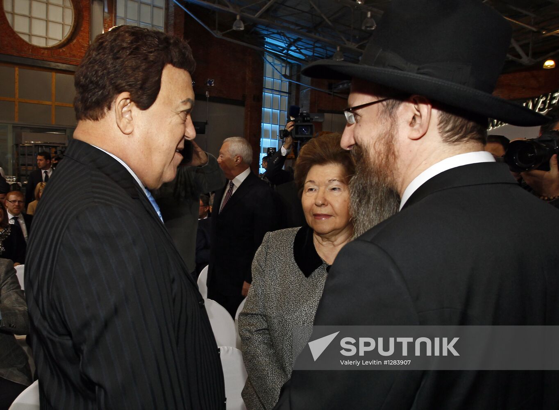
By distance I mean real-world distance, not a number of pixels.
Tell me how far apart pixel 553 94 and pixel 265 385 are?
10.4 metres

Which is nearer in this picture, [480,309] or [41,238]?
[480,309]

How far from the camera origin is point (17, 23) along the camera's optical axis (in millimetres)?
10758

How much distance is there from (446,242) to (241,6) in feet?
45.4

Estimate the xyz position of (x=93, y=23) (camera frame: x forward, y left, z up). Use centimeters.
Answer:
(1183, 535, 523)

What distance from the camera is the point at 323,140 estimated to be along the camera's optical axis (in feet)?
7.13

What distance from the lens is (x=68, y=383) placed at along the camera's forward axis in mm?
1085

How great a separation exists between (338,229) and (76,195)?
130 centimetres

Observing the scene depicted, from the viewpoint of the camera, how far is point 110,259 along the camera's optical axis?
0.98 metres

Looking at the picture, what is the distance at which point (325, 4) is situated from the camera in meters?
12.3

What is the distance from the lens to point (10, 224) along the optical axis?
14.0 ft

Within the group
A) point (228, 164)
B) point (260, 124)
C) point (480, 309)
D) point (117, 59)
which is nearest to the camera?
point (480, 309)

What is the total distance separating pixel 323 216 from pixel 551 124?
61.6 inches

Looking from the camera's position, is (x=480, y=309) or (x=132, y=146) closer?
(x=480, y=309)

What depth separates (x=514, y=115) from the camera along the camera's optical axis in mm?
1023

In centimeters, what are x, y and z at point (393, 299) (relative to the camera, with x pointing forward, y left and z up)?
(78, -22, -18)

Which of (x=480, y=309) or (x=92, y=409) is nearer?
(x=480, y=309)

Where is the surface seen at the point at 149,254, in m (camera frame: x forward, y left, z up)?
(1.06, 0.33, -0.13)

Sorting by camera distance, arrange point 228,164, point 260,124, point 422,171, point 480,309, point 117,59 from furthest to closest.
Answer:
point 260,124
point 228,164
point 117,59
point 422,171
point 480,309

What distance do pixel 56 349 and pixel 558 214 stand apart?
1.28 metres

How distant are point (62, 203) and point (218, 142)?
15431 mm

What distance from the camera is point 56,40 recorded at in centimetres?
1143

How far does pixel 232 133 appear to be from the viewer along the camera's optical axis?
16.5 metres
